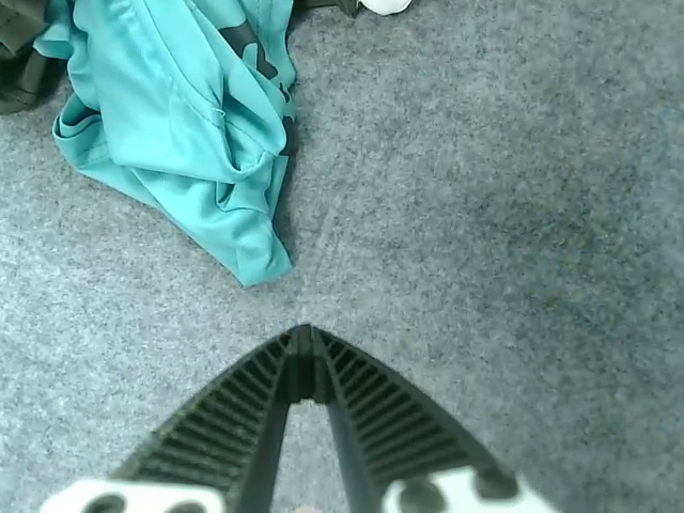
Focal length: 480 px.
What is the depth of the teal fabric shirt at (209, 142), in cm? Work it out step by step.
Physical size ≈ 12.2 cm
Endpoints: (57, 142), (294, 142)
Size in pixels = 294 − 57 = 237 px
Distance = focal length × physical size ÷ size in pixels = 480 × 12.2 ÷ 237 = 24.7 cm
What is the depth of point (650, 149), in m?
0.264
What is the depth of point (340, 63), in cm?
26.9
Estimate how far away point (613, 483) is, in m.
0.266
